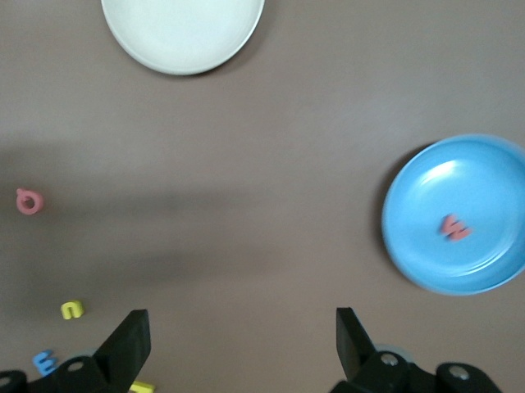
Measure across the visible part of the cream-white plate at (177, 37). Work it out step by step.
True size ≈ 16.2 cm
Edges: (116, 37), (248, 37)
Apparent size = 248 - 116 = 132 px
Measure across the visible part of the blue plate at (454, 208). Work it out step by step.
True size ≈ 19.7 cm
Edges: (453, 137), (453, 294)
Apparent size = 294 - 137 = 157 px
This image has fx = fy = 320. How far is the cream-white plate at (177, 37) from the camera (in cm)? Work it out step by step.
Distance from the camera = focal length * true size / apparent size = 320 * 16.2 / 132 = 39.3 cm
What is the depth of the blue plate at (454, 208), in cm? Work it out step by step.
Distance from the camera = focal length * true size / apparent size = 320 * 19.7 / 157 = 40.2 cm
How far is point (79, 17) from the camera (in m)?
0.405
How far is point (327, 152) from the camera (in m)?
0.410
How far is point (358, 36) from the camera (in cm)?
39.3
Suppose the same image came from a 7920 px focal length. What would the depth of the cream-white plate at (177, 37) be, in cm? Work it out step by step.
Distance from the camera = focal length * true size / apparent size = 7920 * 16.2 / 132 = 972.0 cm
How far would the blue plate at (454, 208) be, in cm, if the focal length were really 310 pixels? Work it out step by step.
Distance from the camera = focal length * true size / apparent size = 310 * 19.7 / 157 = 38.9 cm
